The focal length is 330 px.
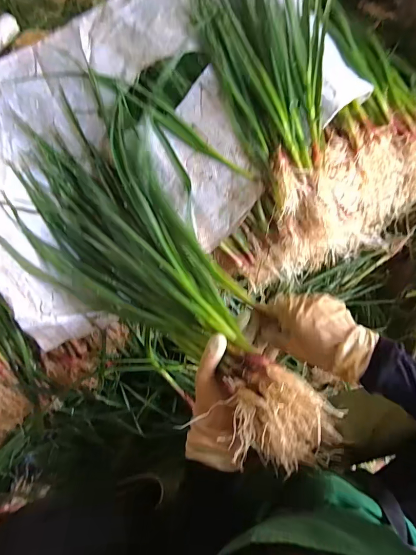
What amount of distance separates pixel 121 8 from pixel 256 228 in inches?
19.88

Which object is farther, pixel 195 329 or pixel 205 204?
pixel 205 204

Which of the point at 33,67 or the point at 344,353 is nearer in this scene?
the point at 344,353

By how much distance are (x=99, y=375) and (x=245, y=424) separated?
0.327 metres

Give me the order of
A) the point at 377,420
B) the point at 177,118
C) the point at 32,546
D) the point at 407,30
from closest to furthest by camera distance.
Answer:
1. the point at 32,546
2. the point at 377,420
3. the point at 177,118
4. the point at 407,30

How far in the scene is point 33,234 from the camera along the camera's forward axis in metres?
0.566

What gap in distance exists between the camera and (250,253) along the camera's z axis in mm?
619

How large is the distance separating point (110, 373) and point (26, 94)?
1.784ft

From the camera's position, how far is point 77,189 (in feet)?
1.970

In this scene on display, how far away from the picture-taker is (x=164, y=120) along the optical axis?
57.3 cm

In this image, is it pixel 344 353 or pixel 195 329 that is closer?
pixel 344 353

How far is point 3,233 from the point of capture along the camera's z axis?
1.768 ft

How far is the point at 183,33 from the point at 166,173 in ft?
0.813

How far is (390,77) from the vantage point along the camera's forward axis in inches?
26.29

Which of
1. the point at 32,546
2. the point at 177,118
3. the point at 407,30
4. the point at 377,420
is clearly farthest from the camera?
the point at 407,30

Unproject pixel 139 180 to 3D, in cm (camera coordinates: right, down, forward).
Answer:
(-11.3, -16.0, 55.1)

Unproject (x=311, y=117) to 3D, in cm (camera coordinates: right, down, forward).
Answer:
(16.6, -25.9, 54.9)

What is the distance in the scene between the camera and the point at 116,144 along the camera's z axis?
57.4 cm

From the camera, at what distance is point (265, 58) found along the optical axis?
0.551 m

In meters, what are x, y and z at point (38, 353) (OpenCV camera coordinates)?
(-0.296, 0.133, 0.570)

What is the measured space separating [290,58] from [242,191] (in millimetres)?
230

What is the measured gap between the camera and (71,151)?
0.610m

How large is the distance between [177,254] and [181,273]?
34 mm
